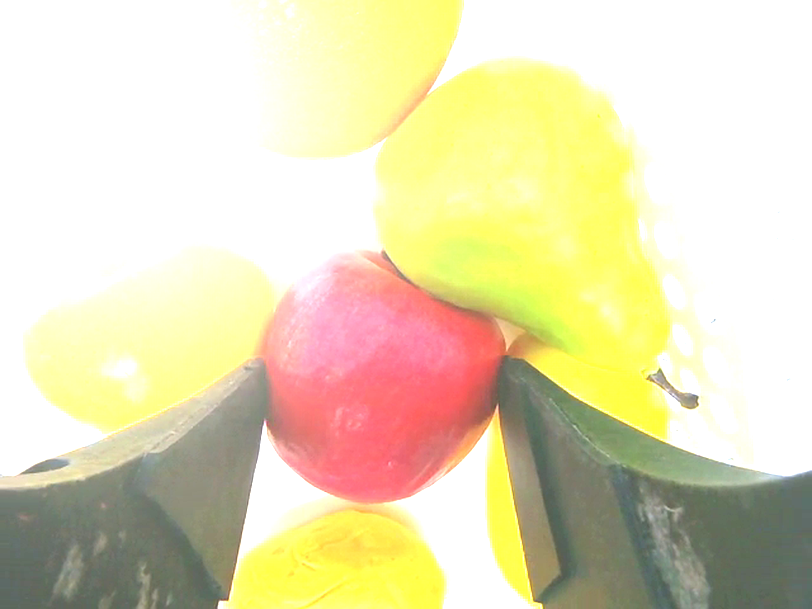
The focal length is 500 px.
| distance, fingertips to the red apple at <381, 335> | 2.9 cm |
